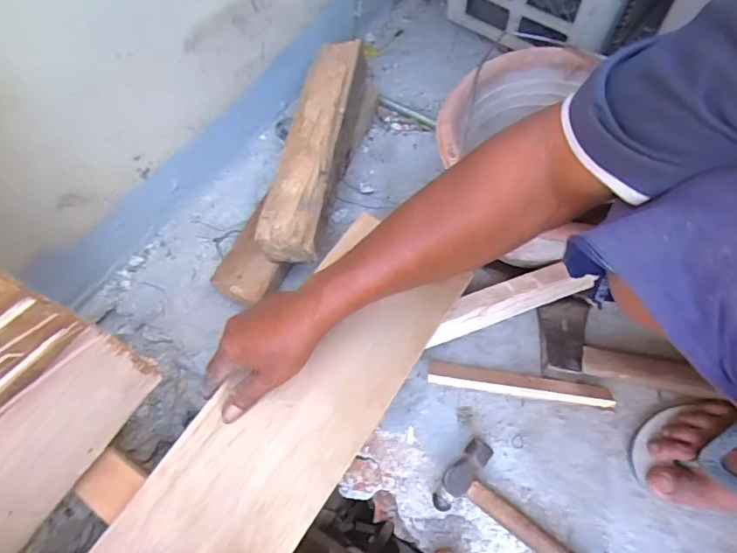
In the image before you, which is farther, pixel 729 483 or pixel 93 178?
pixel 93 178

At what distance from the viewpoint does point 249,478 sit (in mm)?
454

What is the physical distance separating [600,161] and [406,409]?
13.63 inches

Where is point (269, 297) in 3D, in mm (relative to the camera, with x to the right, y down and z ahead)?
(-96, 21, 471)

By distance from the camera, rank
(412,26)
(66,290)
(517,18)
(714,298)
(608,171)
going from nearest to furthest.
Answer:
(714,298) → (608,171) → (66,290) → (517,18) → (412,26)

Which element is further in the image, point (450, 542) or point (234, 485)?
point (450, 542)

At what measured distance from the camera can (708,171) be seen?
25.2 cm

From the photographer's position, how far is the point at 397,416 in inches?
21.21

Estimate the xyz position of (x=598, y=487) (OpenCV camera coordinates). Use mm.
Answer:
(237, 218, 501)

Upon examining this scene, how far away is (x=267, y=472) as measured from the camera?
45.6 centimetres

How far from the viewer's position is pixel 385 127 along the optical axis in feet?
2.357

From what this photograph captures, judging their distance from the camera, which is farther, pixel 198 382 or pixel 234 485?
pixel 198 382

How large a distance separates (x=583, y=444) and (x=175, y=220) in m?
0.567

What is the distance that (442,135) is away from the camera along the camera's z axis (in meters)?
0.494

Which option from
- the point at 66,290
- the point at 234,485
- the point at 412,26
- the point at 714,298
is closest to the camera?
the point at 714,298

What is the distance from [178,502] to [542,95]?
584 millimetres

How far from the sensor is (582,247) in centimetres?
27.5

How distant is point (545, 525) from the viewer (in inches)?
19.08

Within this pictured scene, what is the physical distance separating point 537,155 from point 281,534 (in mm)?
382

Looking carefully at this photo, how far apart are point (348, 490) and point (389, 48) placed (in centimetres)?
66.4

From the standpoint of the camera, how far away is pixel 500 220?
1.222 feet

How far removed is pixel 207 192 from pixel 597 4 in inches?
22.64

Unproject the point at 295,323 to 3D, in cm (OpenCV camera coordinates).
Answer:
(-6.4, 4.1, 42.7)
